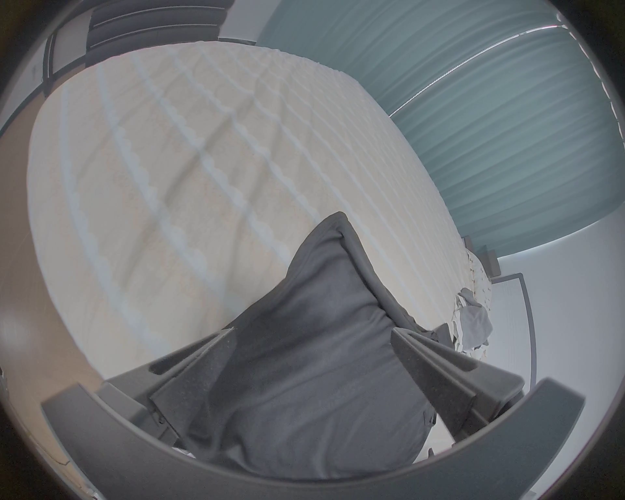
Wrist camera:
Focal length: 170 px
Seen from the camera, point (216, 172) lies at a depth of 16.8 centimetres.
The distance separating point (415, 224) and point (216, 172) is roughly 51.9 centimetres.
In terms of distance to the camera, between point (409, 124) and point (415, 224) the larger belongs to point (409, 124).
